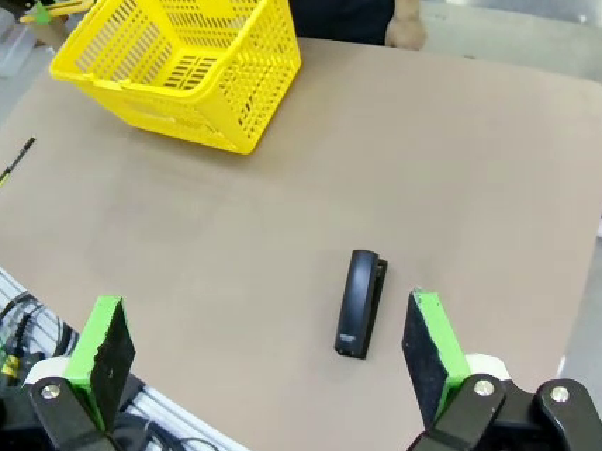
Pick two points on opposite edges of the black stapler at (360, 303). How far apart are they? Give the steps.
Real size ≈ 3.9 cm
Edge pixels: (341, 300), (376, 307)
Apparent size = √((376 - 341)² + (307 - 300)²) = 36 px
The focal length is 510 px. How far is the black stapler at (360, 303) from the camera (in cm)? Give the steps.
Depth = focal length · real size / apparent size = 510 · 3.9 / 36 = 55.2 cm
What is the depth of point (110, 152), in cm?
89.4
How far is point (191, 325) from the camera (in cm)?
63.9
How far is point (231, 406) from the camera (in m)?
0.557
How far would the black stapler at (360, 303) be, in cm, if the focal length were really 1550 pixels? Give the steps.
Depth = focal length · real size / apparent size = 1550 · 3.9 / 36 = 167.9 cm
